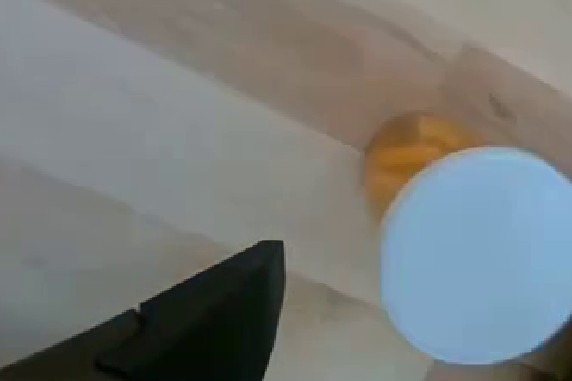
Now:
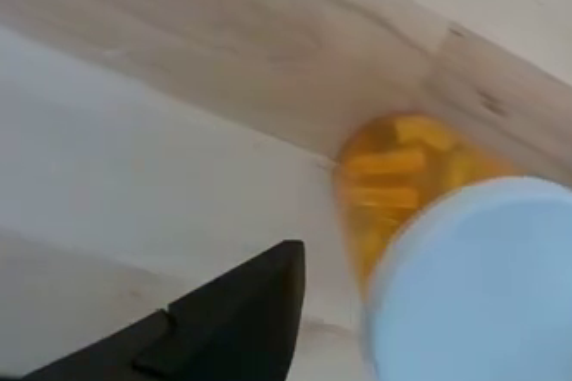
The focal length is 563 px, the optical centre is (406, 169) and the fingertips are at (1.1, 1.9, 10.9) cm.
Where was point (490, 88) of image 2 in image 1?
[499, 96]
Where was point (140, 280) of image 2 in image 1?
[197, 243]
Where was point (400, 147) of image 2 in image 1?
[420, 142]
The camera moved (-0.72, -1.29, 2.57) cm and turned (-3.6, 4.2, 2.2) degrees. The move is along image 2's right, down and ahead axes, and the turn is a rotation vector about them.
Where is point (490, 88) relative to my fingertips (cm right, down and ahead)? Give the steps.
Same point in image 1: (499, 96)
Lens distortion: small
Without the rotation = (499, 96) rotated by (3.6, -4.2, -2.2) degrees = (454, 58)
Shift in x = 454 - 490 = -36 px
Pixels from centre = 454 - 406 = 48 px
Depth = (focal length * move right - pixels from centre * move ahead) / shift = (563 * (-0.72) - 48 * 2.57) / (-36) = (-405.36 - 123.36) / (-36) = -528.72 / (-36) = 14.7 cm
Right of the camera = (x - centre x) * depth / focal length = (490 - 406) * 14.7 / 563 = 2.2 cm
Down from the camera = (y - centre y) * depth / focal length = (88 - 169) * 14.7 / 563 = -2.1 cm
Offset = (right, down, depth) - fingertips = (2.2, -2.1, 14.7) - (1.1, 1.9, 10.9) = (1.1, -4.0, 3.8) cm
Between the fingers? no
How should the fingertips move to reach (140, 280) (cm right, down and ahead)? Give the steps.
Same point in image 1: (197, 243)
Lens distortion: small
Without the rotation = (197, 243) rotated by (3.6, -4.2, -2.2) degrees = (153, 218)
Shift in y = 218 - 280 = -62 px
Pixels from centre = 218 - 169 = 49 px
Depth = (focal length * move down - pixels from centre * move ahead) / shift = (563 * (-1.29) - 49 * 2.57) / (-62) = (-726.27 - 125.93) / (-62) = -852.2 / (-62) = 13.7 cm
Right of the camera = (x - centre x) * depth / focal length = (140 - 406) * 13.7 / 563 = -6.5 cm
Down from the camera = (y - centre y) * depth / focal length = (280 - 169) * 13.7 / 563 = 2.7 cm
Offset = (right, down, depth) - fingertips = (-6.5, 2.7, 13.7) - (1.1, 1.9, 10.9) = (-7.6, 0.8, 2.8) cm
Between the fingers? no
